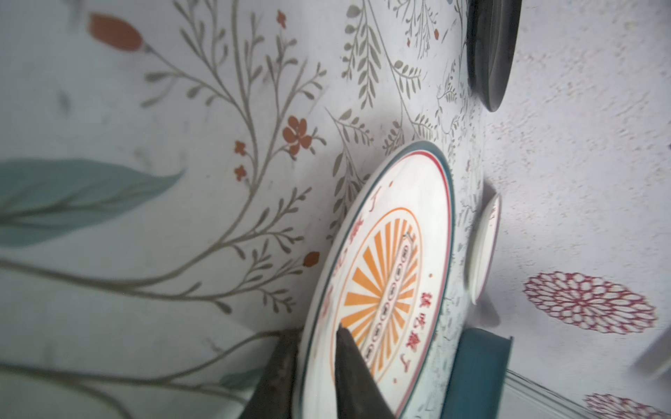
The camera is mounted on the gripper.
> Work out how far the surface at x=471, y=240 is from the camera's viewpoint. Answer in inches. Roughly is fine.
Roughly 15 inches from the viewpoint.
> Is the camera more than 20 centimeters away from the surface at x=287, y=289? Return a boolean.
False
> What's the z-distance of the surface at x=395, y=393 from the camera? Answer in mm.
Maybe 170 millimeters.
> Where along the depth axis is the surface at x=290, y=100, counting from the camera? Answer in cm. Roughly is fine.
I'd say 8 centimeters.
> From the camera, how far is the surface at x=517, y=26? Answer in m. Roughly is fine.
Looks like 0.27 meters.
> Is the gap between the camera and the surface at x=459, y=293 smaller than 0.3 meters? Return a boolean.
False
